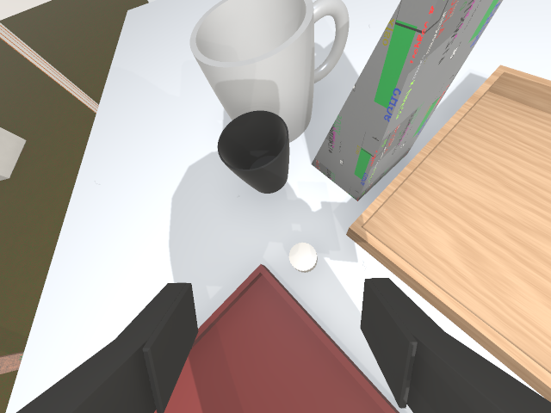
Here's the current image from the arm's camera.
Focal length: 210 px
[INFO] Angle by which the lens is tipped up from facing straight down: 25°
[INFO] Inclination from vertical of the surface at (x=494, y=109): 90°
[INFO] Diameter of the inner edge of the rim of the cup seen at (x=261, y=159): 4.5 centimeters
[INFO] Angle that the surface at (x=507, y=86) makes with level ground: 90°
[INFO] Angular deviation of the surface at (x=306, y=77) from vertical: 2°
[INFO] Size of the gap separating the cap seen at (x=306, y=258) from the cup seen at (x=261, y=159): 4.6 centimeters
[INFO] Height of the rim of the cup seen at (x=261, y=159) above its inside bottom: 4.2 centimeters
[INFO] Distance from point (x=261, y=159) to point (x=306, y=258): 9.2 centimeters
